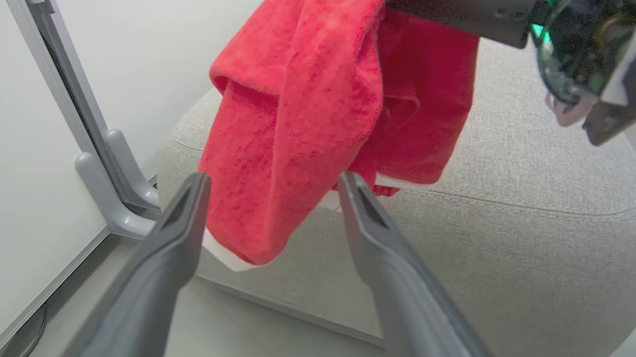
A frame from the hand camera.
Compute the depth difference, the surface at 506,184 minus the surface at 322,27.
by 20.4 cm
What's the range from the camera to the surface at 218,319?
I'd say 57.9 cm.
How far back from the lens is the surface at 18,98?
44.1 cm.
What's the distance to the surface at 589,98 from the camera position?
That's 10.8 cm.
